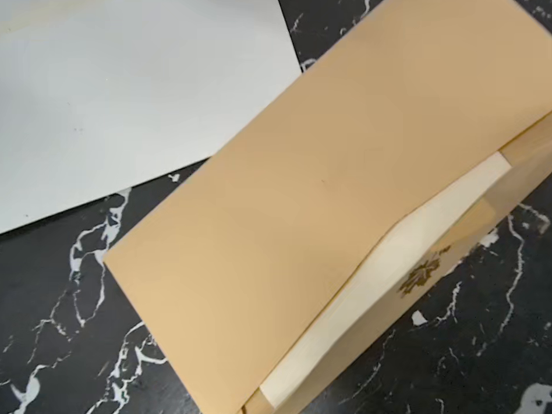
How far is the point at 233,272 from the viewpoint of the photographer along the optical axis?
182 mm

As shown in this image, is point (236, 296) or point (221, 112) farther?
point (221, 112)

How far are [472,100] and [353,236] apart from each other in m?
0.080

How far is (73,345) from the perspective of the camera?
0.649 feet

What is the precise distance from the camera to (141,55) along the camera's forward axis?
22.5 cm

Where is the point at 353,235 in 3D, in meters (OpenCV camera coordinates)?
(0.035, 0.012, 0.169)

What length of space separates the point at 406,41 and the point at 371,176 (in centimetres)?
6.5

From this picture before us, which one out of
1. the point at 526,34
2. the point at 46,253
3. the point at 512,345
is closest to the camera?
the point at 512,345

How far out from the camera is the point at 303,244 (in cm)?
17.6

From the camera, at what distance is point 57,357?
19.8 cm

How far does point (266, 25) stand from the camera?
211mm

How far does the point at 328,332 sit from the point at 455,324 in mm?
54

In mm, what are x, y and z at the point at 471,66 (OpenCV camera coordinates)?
(91, -61, 172)

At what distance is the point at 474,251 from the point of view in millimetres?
154

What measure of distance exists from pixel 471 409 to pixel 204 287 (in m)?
0.124

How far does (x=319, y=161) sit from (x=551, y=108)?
10.7 centimetres

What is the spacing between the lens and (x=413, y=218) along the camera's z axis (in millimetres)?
164

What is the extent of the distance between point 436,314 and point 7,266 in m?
0.201

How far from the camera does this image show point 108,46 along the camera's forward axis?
0.232m

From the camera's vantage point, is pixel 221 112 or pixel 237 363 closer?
pixel 237 363

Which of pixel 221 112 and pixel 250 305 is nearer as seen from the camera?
pixel 250 305

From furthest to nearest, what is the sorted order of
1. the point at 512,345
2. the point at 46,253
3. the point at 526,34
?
the point at 46,253 → the point at 526,34 → the point at 512,345

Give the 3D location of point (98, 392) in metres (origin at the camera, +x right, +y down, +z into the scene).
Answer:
(-0.075, 0.077, 0.188)
